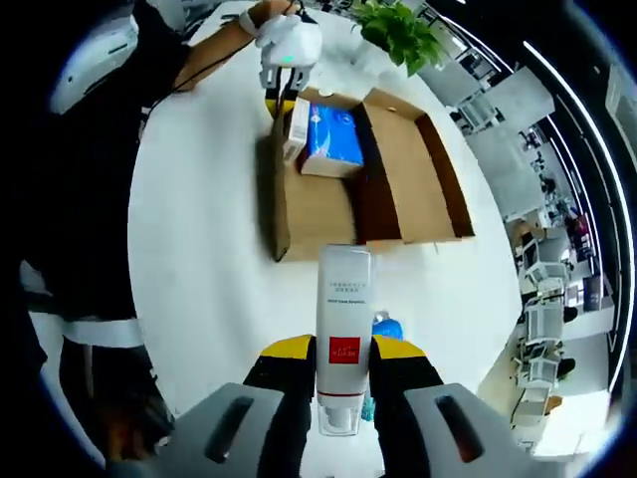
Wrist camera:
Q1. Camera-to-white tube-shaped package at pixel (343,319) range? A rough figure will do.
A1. 95 millimetres

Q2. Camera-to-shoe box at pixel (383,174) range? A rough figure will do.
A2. 307 millimetres

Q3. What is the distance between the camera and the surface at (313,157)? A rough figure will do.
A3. 305 millimetres

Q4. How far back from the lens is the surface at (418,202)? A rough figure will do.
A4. 320 millimetres

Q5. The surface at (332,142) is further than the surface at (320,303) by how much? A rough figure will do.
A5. 222 millimetres

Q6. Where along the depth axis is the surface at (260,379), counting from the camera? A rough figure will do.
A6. 64 millimetres

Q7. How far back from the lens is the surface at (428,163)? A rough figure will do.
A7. 371 millimetres

